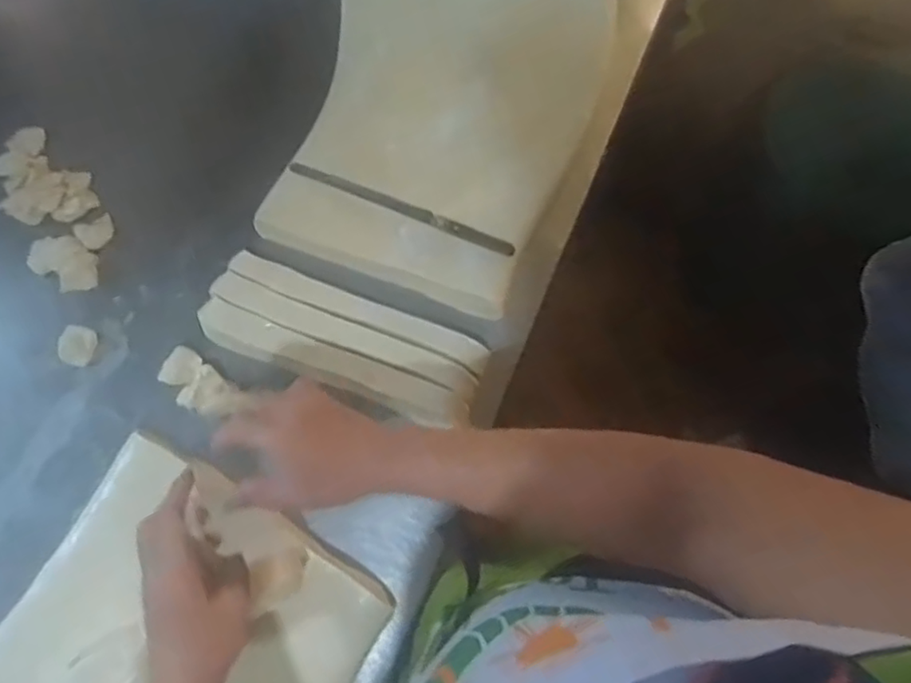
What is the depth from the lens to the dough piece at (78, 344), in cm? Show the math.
Edge pixels: (77, 325), (77, 368)
True span across the line of sight ≈ 4.9 cm
Apparent span = 368 − 325 = 43 px
Focal length ≈ 630 px
Distance from the camera = focal length × true span ÷ apparent span = 630 × 4.9 ÷ 43 = 71.8 cm
